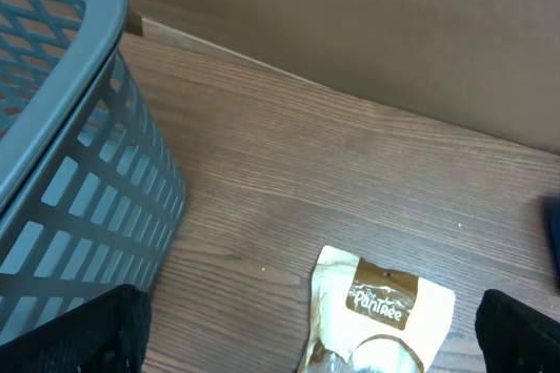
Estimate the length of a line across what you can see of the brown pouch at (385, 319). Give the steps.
Physical size ~ 14.8 cm
Opposite edges: (311, 308), (448, 329)
Apparent size = sqrt((448 - 311)**2 + (329 - 308)**2) = 139 px
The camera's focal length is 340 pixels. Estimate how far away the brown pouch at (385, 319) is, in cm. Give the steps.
Depth = focal length * physical size / apparent size = 340 * 14.8 / 139 = 36.2 cm
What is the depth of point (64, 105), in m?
0.14
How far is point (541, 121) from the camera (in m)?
0.41
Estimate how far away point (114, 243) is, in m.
0.25
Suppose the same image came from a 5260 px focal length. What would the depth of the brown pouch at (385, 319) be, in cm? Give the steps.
Depth = focal length * physical size / apparent size = 5260 * 14.8 / 139 = 560.1 cm
